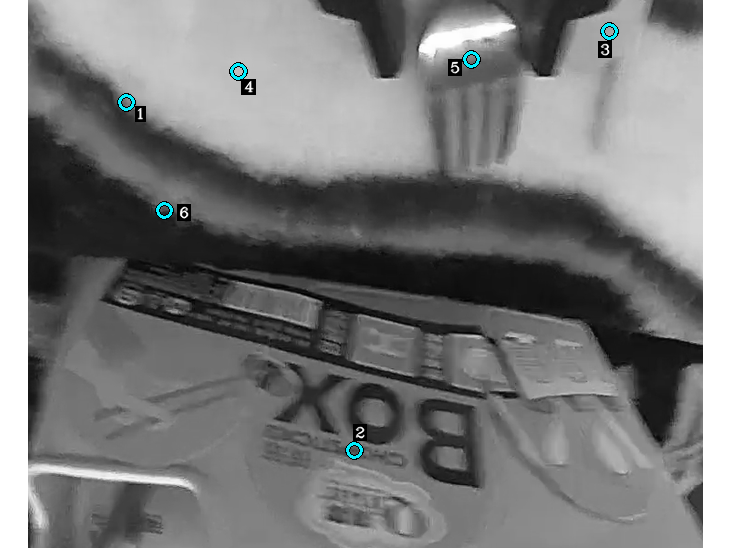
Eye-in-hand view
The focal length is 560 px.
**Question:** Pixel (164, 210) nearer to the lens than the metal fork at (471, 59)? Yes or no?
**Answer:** No

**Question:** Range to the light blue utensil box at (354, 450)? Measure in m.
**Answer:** Approximately 0.128 m

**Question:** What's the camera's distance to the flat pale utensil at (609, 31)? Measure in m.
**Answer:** Approximately 0.119 m

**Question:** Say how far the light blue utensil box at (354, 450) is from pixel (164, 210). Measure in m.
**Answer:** Approximately 0.079 m

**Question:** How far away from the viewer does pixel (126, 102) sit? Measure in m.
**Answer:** Approximately 0.123 m

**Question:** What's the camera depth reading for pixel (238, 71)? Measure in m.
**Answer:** Approximately 0.122 m

